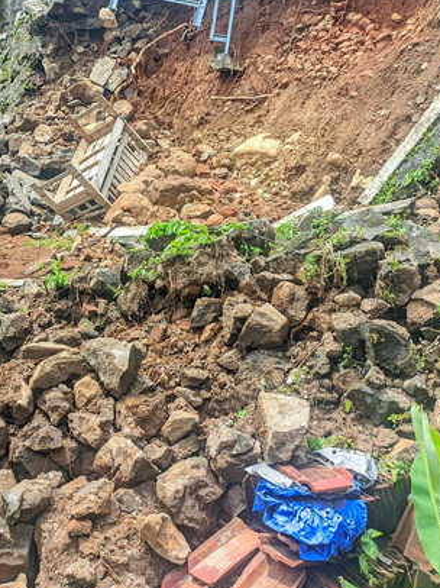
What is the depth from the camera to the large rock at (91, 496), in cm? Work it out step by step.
Edge pixels: (71, 499), (112, 499)
True span across the view ≈ 21.4 cm
Span in pixels = 112 - 71 = 41 px
Focal length ≈ 630 px
Distance from the camera = focal length · true span / span in pixels = 630 · 21.4 / 41 = 328.8 cm
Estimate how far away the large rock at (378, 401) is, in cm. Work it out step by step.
Edge pixels: (346, 397), (410, 407)
True span across the view ≈ 37.8 cm
Span in pixels = √((410 - 346)² + (407 - 397)²) = 65 px
Distance from the camera = focal length · true span / span in pixels = 630 · 37.8 / 65 = 366.4 cm
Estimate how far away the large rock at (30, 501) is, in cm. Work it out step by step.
Edge pixels: (2, 498), (51, 498)
True span across the view ≈ 26.8 cm
Span in pixels = 51 - 2 = 49 px
Distance from the camera = focal length · true span / span in pixels = 630 · 26.8 / 49 = 344.6 cm
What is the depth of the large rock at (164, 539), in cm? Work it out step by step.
Edge pixels: (146, 515), (184, 563)
True span across the view ≈ 30.4 cm
Span in pixels = √((184 - 146)² + (563 - 515)²) = 61 px
Distance from the camera = focal length · true span / span in pixels = 630 · 30.4 / 61 = 314.0 cm
